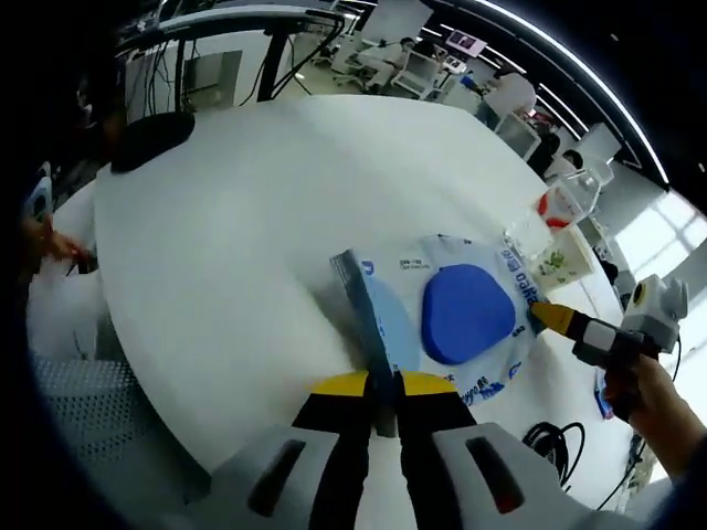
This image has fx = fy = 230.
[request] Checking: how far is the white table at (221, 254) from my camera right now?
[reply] roughly 12.1 centimetres
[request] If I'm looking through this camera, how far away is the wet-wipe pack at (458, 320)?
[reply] roughly 15.6 centimetres
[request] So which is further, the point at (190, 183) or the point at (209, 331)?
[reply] the point at (190, 183)
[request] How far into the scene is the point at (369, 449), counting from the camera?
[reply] roughly 10.1 centimetres
